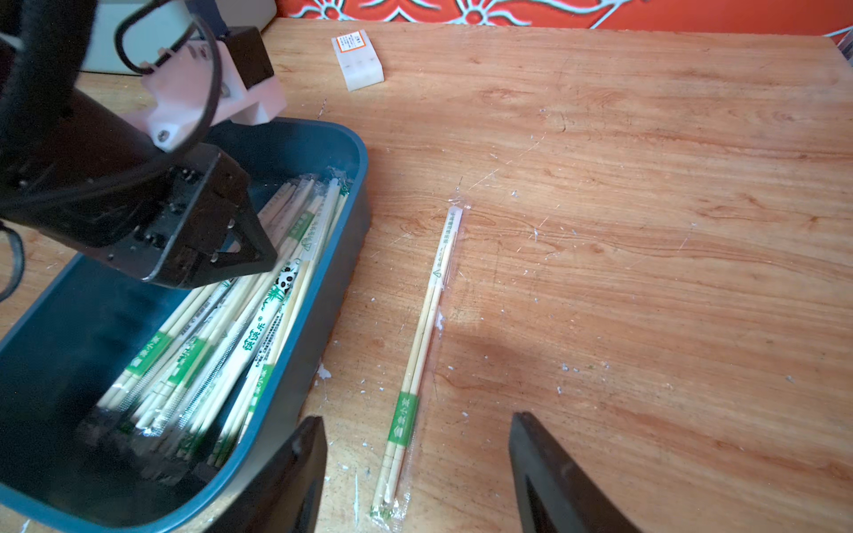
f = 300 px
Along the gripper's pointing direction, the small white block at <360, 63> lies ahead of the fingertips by 37.1 cm.
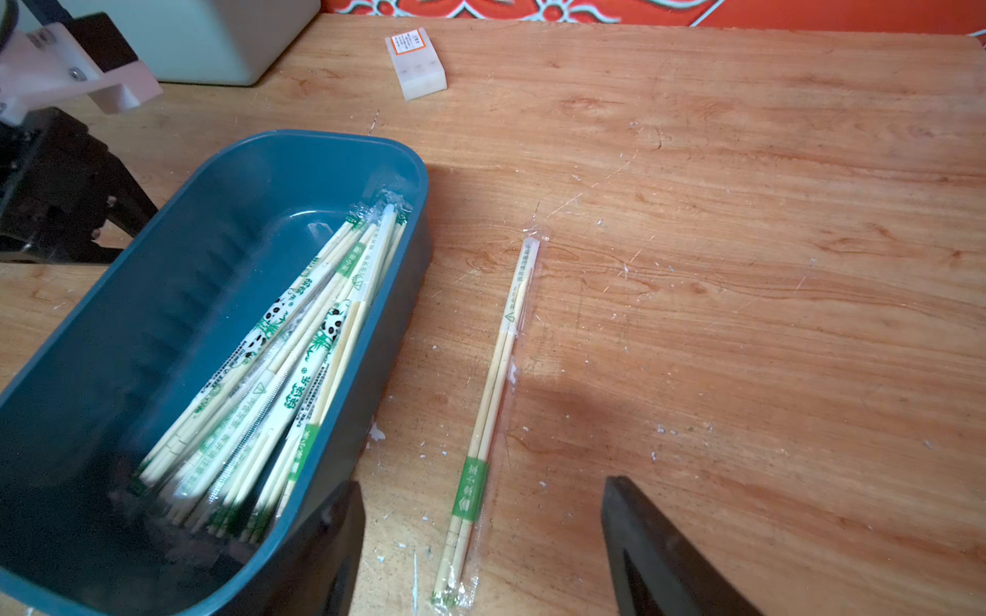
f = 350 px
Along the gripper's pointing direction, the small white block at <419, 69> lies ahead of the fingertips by 36.4 cm.
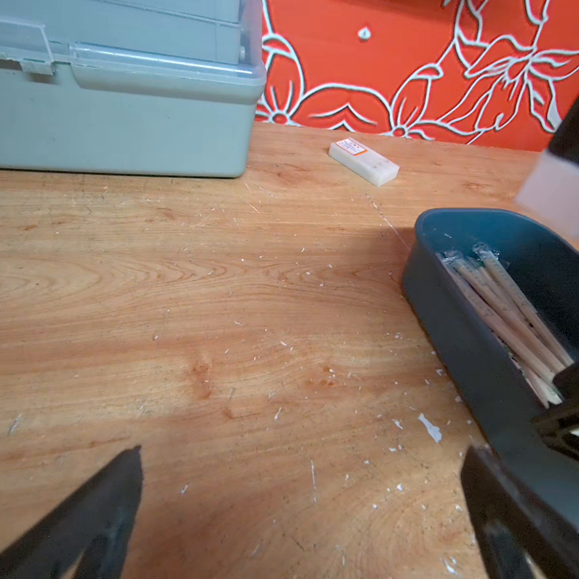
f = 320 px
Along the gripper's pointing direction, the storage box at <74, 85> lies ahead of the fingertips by 25.7 cm.
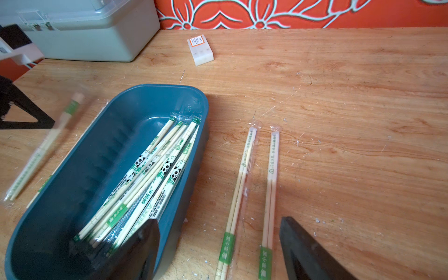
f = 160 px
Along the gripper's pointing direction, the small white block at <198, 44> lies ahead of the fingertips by 39.8 cm.
